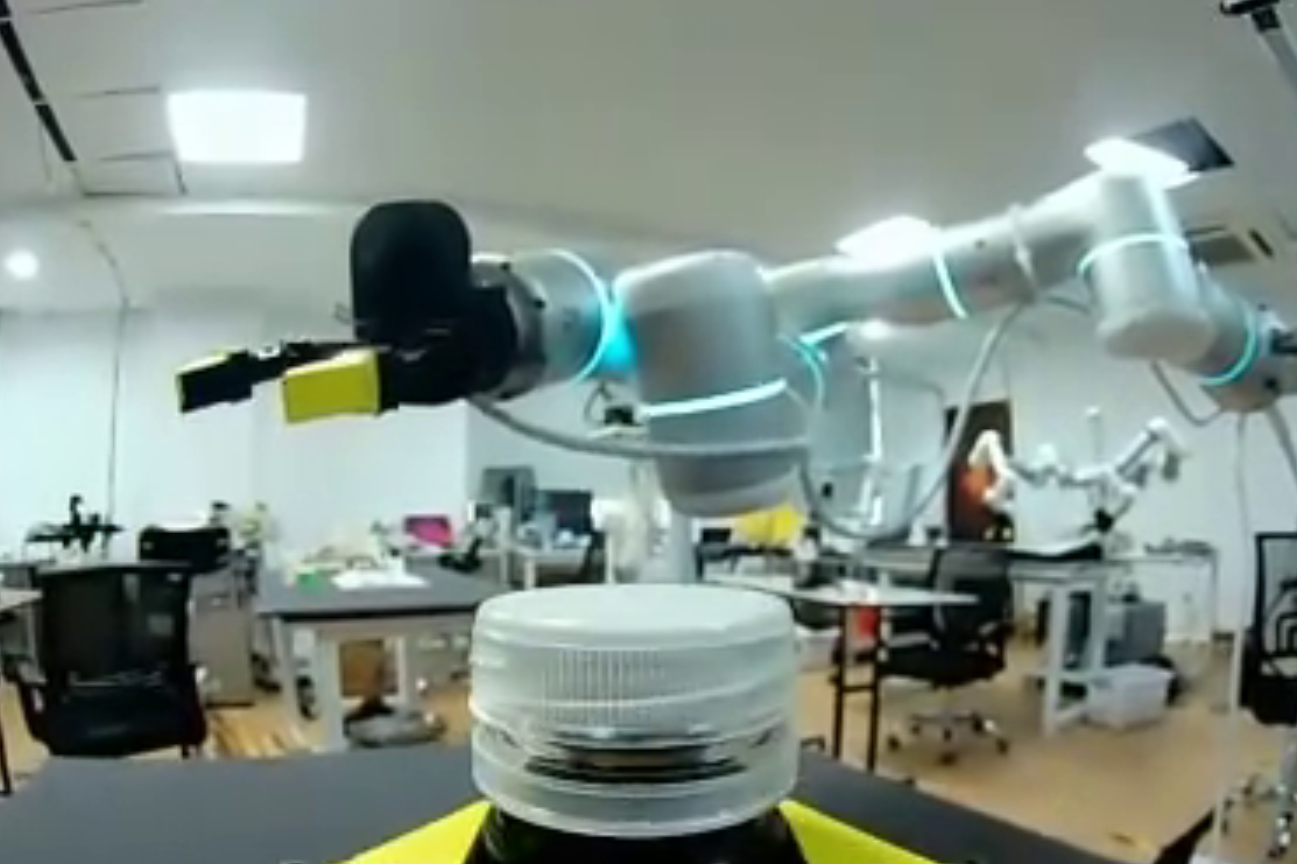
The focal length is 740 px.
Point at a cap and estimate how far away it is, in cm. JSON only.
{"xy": [631, 704], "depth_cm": 8.2}
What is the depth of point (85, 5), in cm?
108.3
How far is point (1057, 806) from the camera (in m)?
2.372
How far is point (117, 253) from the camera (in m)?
2.294
